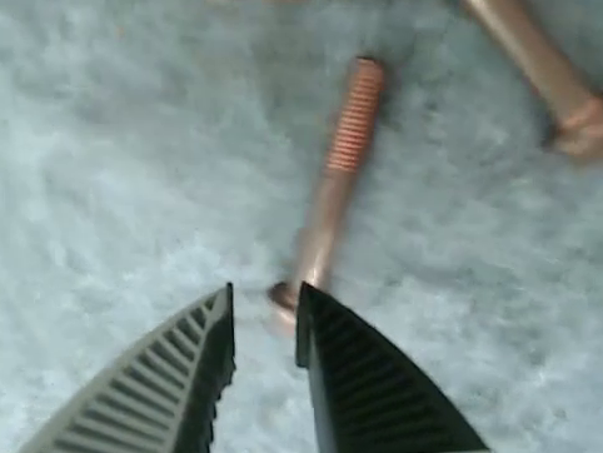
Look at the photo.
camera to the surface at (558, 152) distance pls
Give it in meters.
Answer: 0.147m
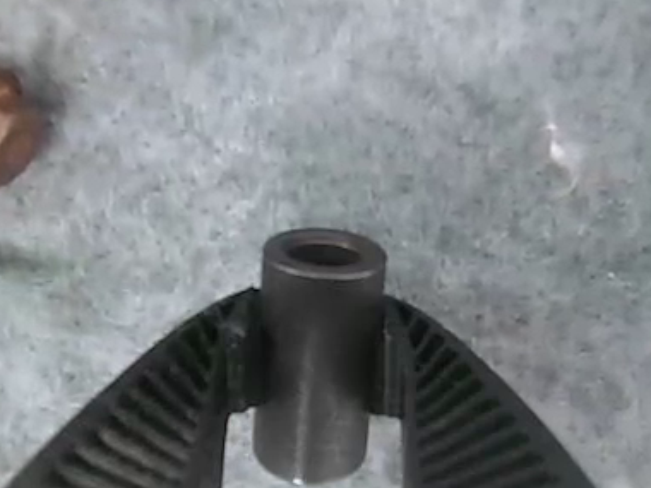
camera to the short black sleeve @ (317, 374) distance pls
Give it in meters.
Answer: 0.114m
